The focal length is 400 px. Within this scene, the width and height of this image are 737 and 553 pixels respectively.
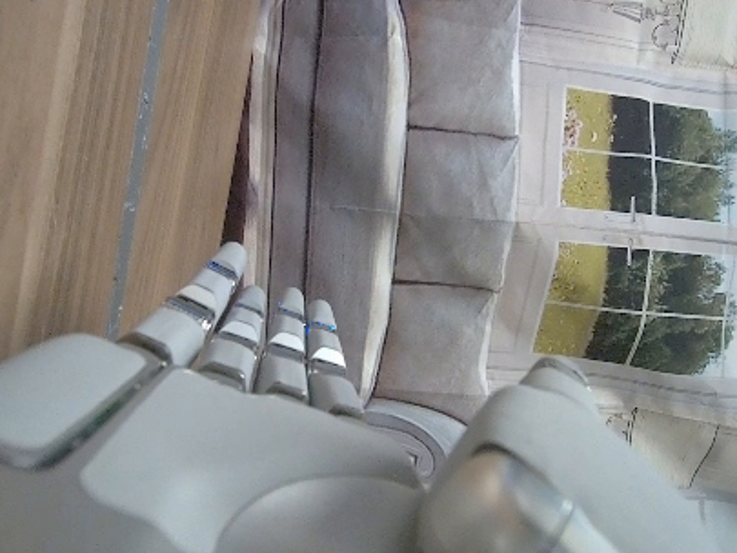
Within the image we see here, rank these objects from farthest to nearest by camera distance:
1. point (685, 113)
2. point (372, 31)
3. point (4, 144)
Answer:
point (685, 113) > point (372, 31) > point (4, 144)

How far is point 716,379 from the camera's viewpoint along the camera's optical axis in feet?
1.858

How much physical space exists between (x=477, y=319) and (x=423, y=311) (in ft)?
0.256

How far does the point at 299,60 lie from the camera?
0.524 meters

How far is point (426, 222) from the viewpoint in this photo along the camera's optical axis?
54.0 cm

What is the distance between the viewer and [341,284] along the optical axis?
550 millimetres

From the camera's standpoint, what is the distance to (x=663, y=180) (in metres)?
0.559

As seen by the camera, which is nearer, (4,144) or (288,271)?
(4,144)

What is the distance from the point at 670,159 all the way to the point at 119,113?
644 millimetres

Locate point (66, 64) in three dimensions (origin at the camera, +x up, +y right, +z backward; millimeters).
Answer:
(88, -136, -185)

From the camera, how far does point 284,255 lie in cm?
53.8

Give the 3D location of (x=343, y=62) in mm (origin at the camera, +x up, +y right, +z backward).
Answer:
(247, -33, -524)

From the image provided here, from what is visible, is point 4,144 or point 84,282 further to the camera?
point 84,282

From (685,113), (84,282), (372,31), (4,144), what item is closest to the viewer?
(4,144)

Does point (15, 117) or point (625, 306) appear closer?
point (15, 117)

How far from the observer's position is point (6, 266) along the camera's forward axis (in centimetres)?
16.4

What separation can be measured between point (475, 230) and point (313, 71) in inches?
10.93

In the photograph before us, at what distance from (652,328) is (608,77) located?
0.317 metres

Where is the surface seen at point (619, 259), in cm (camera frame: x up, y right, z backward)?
(1.9, 32.9, -54.3)

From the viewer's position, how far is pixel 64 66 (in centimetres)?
18.4

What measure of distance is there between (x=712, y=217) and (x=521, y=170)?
27.4 cm

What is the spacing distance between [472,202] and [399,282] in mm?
136

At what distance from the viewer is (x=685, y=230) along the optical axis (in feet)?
1.826
